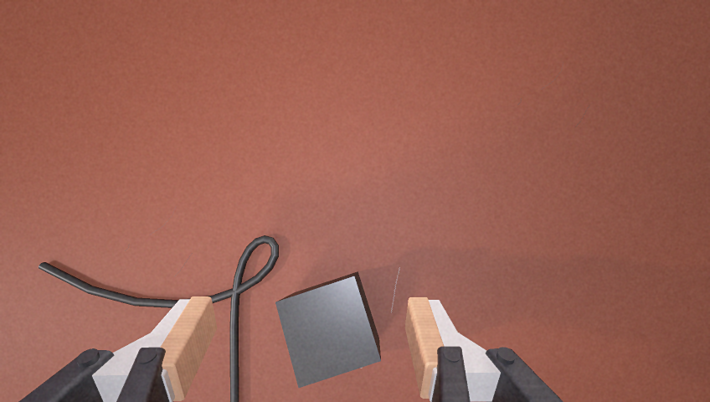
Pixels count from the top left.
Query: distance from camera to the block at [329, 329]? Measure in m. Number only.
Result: 0.118
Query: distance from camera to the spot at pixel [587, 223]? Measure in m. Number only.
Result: 0.149
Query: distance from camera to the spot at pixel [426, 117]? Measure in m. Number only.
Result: 0.161
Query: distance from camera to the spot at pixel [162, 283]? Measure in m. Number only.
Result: 0.155
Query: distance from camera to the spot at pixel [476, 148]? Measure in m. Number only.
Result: 0.157
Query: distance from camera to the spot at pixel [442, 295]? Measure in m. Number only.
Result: 0.147
